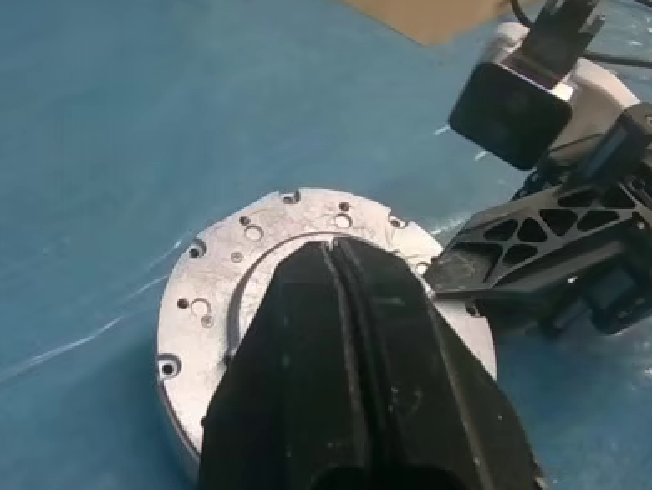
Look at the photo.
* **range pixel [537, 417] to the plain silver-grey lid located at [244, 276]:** 4.8 inches.
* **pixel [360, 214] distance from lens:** 8.5 inches.
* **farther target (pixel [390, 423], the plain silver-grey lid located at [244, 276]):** The plain silver-grey lid located at [244, 276].
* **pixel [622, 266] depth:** 9.0 inches.
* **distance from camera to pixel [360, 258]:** 3.4 inches.
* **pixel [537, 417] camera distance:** 9.6 inches.
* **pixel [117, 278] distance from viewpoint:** 9.1 inches.
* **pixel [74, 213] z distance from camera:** 9.7 inches.
